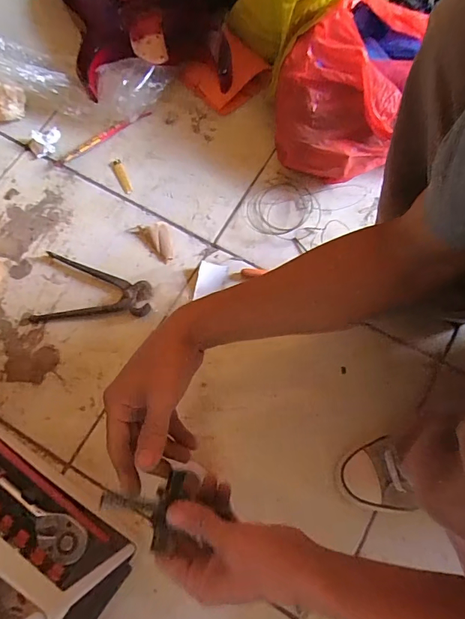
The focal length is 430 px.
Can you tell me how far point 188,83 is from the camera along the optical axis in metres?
0.784

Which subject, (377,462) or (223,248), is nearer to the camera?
(377,462)

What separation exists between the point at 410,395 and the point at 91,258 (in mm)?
559

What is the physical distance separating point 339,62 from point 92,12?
539mm

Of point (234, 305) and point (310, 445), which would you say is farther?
point (310, 445)

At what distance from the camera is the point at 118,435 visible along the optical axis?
38.1 centimetres

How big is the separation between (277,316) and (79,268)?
414mm

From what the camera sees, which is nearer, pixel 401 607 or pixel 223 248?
pixel 401 607

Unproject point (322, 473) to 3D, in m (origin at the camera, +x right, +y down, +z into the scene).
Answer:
(0.133, 0.240, 0.630)

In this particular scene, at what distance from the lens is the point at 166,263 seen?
709mm

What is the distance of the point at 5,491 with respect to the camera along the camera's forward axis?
0.519 m

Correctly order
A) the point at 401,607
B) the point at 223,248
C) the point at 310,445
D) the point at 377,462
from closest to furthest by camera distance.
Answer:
the point at 401,607 → the point at 377,462 → the point at 310,445 → the point at 223,248

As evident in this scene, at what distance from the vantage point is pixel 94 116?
788mm

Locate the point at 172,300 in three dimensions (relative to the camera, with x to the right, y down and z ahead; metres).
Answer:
(-0.097, -0.015, 0.688)

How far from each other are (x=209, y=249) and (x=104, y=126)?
32.6 cm

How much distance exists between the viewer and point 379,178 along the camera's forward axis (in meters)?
0.730

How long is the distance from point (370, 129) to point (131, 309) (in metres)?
0.464

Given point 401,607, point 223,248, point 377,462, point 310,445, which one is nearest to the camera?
point 401,607

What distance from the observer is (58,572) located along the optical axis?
496 mm

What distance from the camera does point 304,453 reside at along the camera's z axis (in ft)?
2.112

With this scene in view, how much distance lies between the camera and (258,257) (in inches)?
28.12

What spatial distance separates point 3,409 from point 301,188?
1.938 ft

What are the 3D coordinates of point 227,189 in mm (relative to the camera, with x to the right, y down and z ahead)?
(-8, -208, 746)
